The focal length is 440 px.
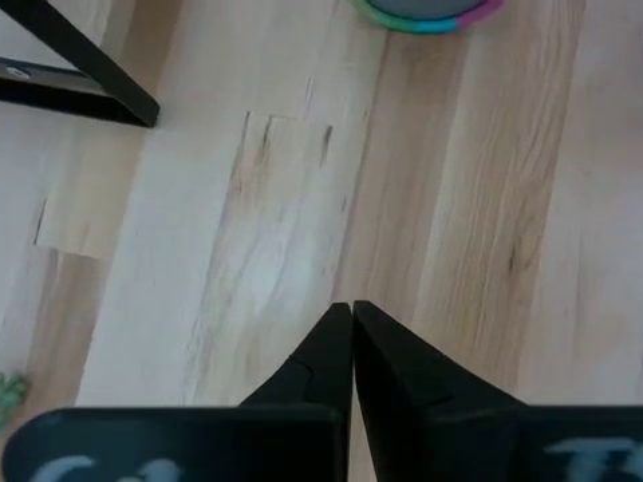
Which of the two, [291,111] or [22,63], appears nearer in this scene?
[22,63]

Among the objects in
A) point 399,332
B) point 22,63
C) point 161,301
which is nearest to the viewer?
point 399,332

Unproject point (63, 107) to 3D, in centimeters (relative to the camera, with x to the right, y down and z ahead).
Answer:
(-12.0, -6.2, 19.7)

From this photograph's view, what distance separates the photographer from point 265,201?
186 mm

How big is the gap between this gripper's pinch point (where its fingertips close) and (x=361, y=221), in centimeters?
7.8

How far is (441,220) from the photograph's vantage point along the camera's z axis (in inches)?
7.04

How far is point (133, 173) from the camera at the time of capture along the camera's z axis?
192 mm

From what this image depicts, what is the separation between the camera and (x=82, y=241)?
0.190 metres

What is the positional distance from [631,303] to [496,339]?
0.174ft

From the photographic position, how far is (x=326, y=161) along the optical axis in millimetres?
186

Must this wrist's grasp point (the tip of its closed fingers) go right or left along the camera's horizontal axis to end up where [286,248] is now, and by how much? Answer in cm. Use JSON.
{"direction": "left", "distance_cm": 2.2}

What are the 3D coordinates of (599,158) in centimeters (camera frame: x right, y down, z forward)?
(11.2, -3.3, 17.7)

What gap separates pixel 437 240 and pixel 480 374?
0.055 m

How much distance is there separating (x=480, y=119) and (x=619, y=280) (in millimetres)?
83

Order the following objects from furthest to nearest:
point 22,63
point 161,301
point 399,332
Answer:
point 161,301 > point 22,63 > point 399,332

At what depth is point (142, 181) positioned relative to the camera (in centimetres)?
19.1

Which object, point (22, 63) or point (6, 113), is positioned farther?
point (6, 113)

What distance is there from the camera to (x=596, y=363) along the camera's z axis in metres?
0.167

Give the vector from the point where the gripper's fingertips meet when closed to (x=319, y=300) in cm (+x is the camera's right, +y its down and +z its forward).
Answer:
(-0.8, 0.4, 6.9)

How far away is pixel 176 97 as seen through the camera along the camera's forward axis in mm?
195

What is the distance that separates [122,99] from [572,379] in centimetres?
20.5

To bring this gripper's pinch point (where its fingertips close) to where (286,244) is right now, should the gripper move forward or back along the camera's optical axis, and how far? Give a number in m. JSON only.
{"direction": "forward", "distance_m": 0.073}

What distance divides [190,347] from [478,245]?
4.97 inches

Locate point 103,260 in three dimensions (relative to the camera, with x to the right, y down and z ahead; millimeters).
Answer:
(-96, 9, 188)

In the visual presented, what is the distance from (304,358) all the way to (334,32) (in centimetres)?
16.4

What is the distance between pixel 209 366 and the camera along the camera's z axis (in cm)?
17.9

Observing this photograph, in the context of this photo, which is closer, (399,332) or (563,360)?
(399,332)
